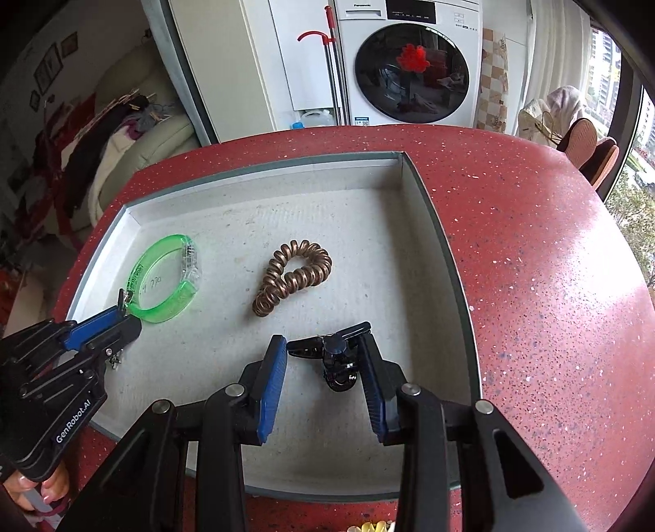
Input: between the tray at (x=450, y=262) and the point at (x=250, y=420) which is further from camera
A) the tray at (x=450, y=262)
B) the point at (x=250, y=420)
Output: A
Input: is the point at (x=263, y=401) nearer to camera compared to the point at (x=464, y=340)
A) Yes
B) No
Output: A
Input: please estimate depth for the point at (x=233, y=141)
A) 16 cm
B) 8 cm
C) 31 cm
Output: C
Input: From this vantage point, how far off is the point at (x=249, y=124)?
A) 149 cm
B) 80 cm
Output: B
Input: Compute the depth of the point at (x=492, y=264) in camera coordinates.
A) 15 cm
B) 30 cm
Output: A
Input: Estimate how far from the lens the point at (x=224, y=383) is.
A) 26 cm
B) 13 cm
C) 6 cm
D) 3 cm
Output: B
